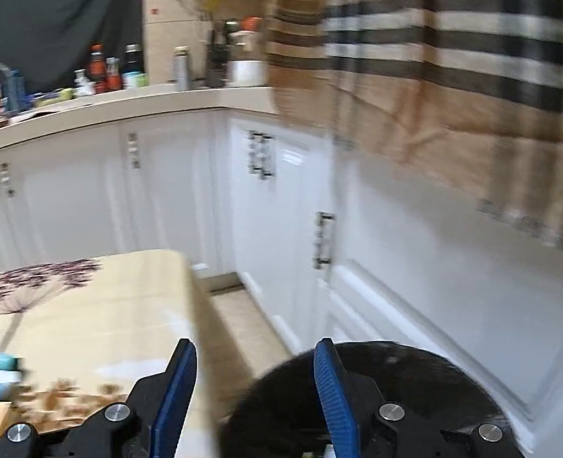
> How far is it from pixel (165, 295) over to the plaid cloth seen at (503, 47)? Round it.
37 centimetres
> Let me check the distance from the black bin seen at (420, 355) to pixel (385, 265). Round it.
20 centimetres
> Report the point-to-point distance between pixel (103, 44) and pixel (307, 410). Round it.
165 centimetres
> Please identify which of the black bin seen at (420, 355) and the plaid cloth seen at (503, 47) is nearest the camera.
the plaid cloth
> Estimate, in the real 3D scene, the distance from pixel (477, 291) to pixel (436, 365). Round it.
11 centimetres
